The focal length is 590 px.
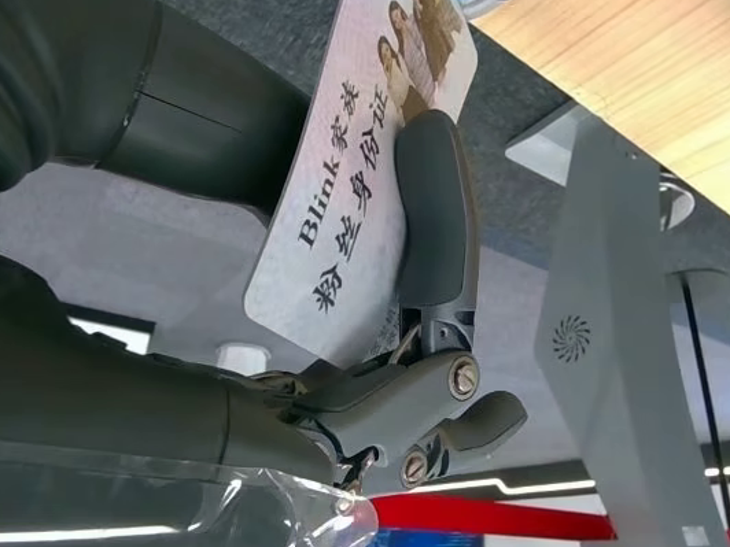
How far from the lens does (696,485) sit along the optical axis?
3.115ft

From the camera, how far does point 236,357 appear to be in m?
2.420

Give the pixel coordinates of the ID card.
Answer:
(367, 158)

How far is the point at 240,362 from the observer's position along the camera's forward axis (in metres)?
2.420

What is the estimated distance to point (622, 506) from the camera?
935mm
